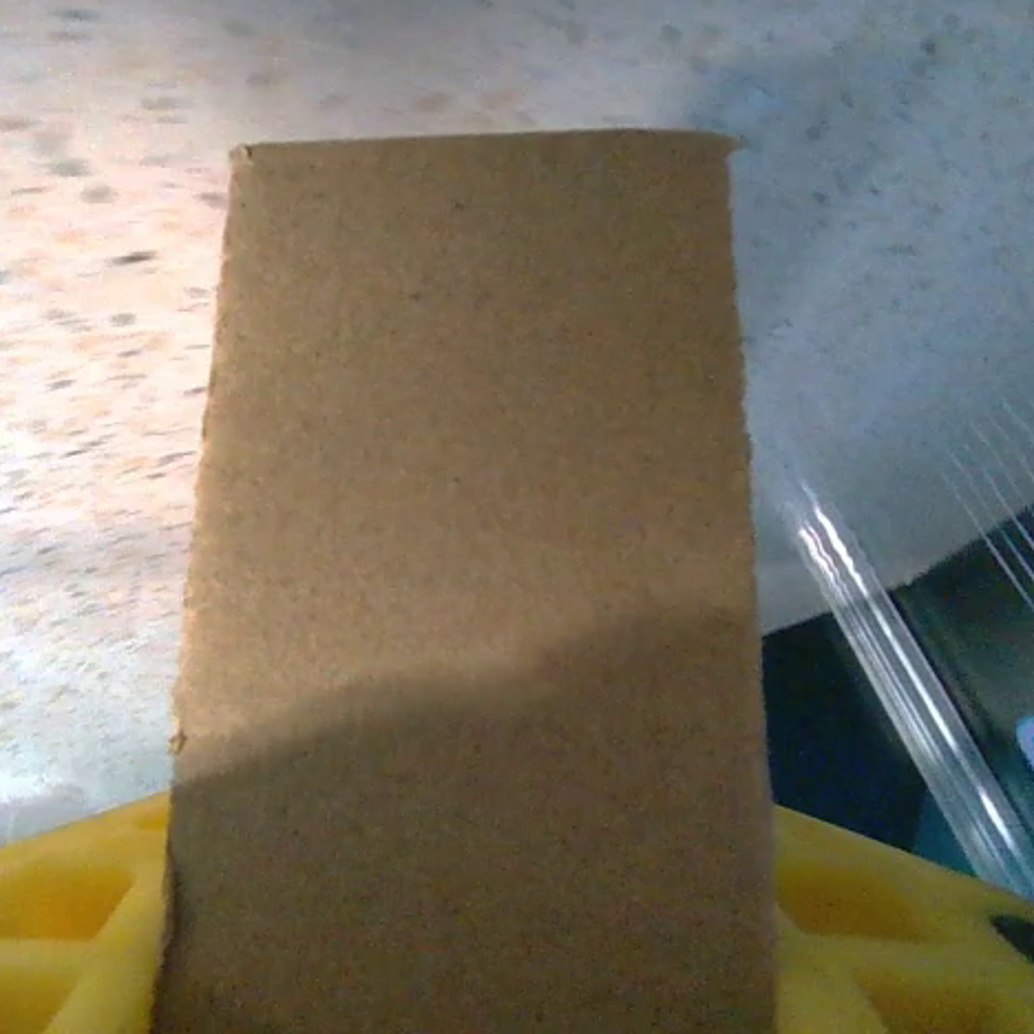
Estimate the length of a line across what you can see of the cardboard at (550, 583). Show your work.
Actual span ≈ 4.1 cm
Opposite edges: (188, 583), (752, 583)
Span in the image = 752 - 188 = 564 px
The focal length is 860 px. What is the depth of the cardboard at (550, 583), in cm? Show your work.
Depth = focal length * actual span / span in the image = 860 * 4.1 / 564 = 6.3 cm
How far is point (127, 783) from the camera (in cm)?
40.5
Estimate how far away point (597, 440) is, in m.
0.064
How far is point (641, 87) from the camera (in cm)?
12.1
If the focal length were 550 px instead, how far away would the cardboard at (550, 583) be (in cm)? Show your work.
Depth = focal length * actual span / span in the image = 550 * 4.1 / 564 = 4.0 cm
